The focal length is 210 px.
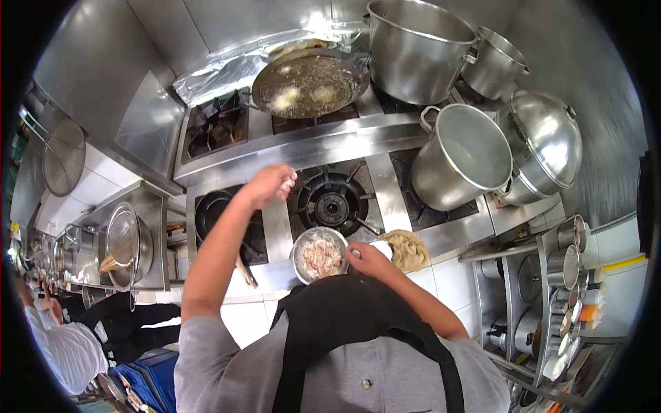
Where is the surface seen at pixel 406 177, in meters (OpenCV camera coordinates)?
(0.273, -0.093, 0.725)

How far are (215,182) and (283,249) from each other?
1.275 ft

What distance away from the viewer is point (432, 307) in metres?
0.367

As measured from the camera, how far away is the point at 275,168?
41.7 cm

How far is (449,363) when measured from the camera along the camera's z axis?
0.174m

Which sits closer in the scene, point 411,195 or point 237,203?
point 237,203

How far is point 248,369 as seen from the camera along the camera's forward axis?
0.165 meters

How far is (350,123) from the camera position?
0.802 m

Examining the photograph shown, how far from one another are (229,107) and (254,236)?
0.537 m

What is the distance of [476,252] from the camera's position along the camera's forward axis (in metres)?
1.330

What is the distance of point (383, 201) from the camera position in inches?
27.80

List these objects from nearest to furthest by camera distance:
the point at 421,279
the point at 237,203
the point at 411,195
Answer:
the point at 237,203 → the point at 411,195 → the point at 421,279

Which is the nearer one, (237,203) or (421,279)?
(237,203)

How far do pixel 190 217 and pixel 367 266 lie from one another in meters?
0.692

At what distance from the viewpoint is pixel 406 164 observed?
73.0cm

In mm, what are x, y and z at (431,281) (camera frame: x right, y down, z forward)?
(713, 551, 1310)

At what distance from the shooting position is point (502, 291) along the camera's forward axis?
1030 millimetres

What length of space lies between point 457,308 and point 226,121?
1.908 m

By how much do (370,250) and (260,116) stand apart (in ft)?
2.002

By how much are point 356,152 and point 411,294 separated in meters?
0.533

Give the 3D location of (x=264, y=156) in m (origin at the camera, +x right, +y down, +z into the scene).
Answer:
(-0.258, -0.183, 0.787)

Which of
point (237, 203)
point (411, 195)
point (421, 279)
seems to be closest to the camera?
point (237, 203)
